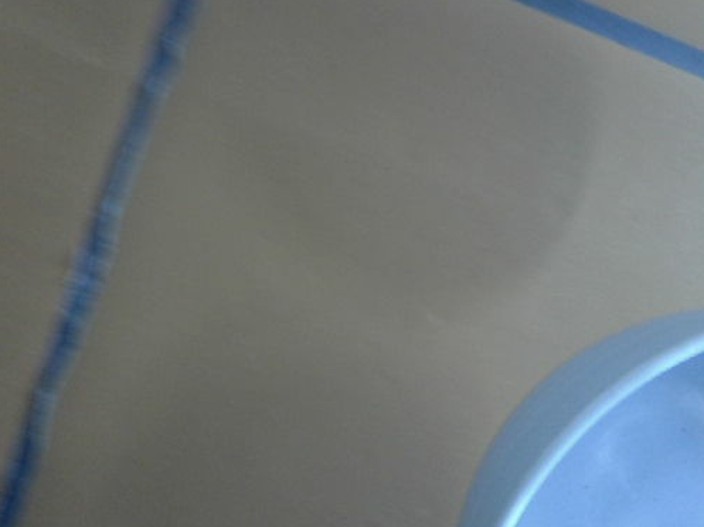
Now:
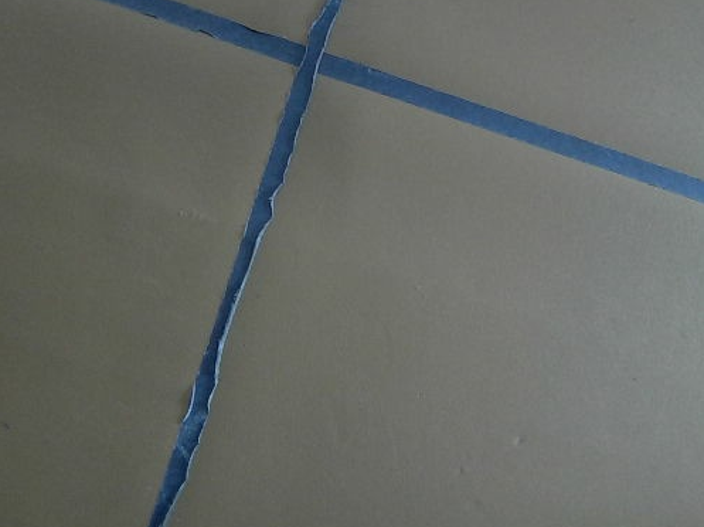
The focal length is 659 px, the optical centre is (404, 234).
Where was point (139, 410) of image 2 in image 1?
[25, 272]
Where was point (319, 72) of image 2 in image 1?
out of view
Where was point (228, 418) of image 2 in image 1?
[126, 285]
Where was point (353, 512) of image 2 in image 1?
[264, 383]
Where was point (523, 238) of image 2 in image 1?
[464, 99]
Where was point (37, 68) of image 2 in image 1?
out of view
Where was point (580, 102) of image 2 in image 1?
out of view
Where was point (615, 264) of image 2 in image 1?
[568, 133]
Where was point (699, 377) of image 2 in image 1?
[646, 261]
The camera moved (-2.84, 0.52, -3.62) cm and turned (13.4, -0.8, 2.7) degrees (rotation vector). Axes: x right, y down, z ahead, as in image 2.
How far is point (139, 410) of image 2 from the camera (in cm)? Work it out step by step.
Same point in image 1: (25, 272)
Lens distortion: small
Corrected for the turn = (25, 272) rotated by (-13.4, 0.8, -2.7) degrees = (26, 449)
Parallax in x = 26 − 139 = -113 px
Pixels from centre = 26 − 404 = -378 px
Depth = (focal length × move right − pixels from centre × move ahead) ÷ parallax = (659 × (-2.84) − (-378) × (-3.62)) ÷ (-113) = (-1871.56 − 1368.36) ÷ (-113) = -3239.92 ÷ (-113) = 28.7 cm
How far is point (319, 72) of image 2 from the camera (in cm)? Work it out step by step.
Same point in image 1: out of view, so can't triangulate
Estimated depth ≈ 29.6 cm
